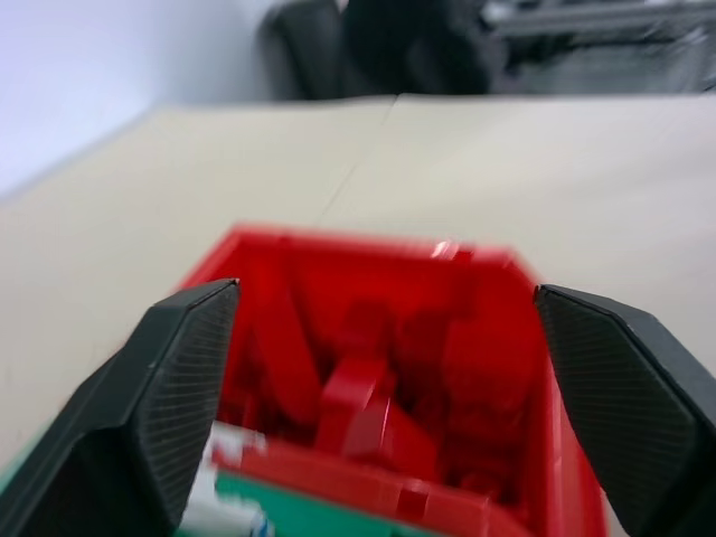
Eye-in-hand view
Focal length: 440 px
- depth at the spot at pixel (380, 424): 170mm
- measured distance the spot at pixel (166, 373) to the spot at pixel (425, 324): 151mm
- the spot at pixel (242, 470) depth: 134mm
